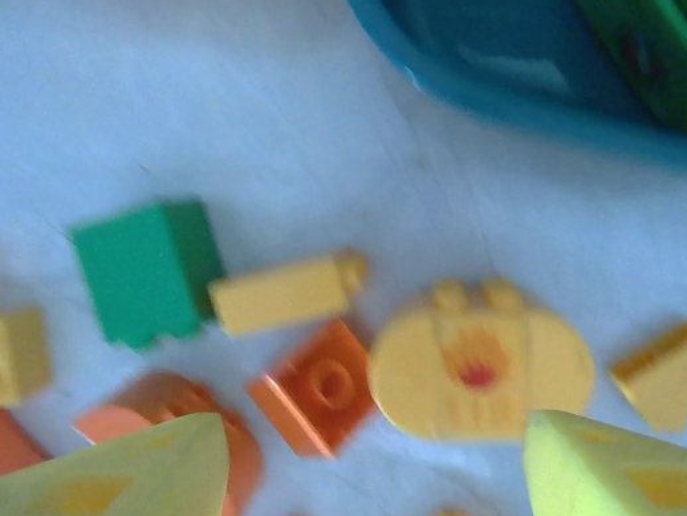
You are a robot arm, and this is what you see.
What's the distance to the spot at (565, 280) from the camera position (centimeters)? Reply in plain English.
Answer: Estimated at 17.1 cm.
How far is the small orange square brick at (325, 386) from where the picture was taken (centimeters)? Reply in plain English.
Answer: Somewhere near 16.6 cm.
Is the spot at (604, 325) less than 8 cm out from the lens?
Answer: No
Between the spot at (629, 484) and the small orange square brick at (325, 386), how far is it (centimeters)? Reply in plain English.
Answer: roughly 11.0 cm
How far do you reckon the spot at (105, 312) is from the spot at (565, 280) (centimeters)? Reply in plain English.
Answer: Estimated: 14.8 cm.
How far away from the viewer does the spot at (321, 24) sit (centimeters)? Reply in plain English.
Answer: About 17.1 cm from the camera.
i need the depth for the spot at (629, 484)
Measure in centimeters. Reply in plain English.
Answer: The spot at (629, 484) sits about 6.4 cm away.
